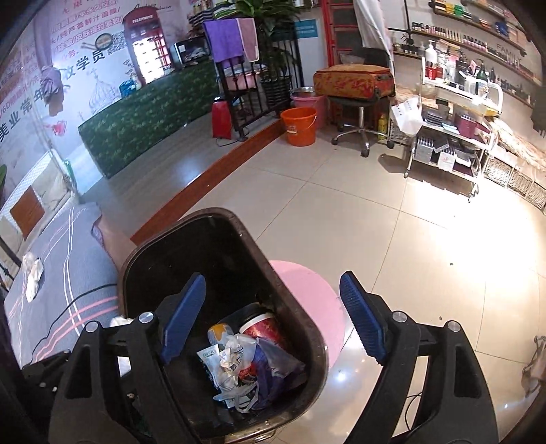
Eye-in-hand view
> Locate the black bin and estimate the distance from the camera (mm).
(218, 246), 330 mm
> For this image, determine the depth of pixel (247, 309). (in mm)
Approximately 472 mm.
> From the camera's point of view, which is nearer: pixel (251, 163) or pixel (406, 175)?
Closer: pixel (406, 175)
